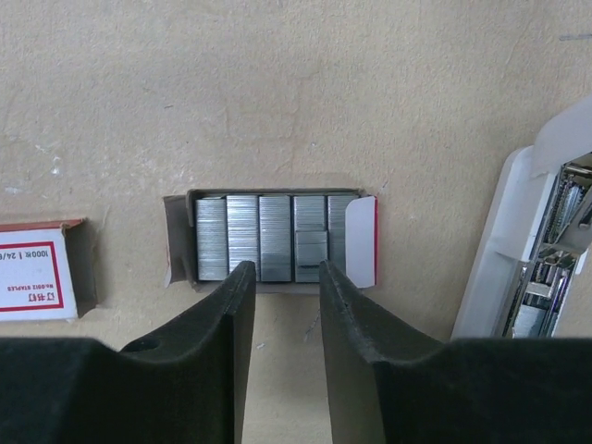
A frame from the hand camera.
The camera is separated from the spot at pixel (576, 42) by 15.6 centimetres.
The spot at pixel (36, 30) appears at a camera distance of 15.9 centimetres.
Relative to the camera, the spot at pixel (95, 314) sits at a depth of 17.3 centimetres.
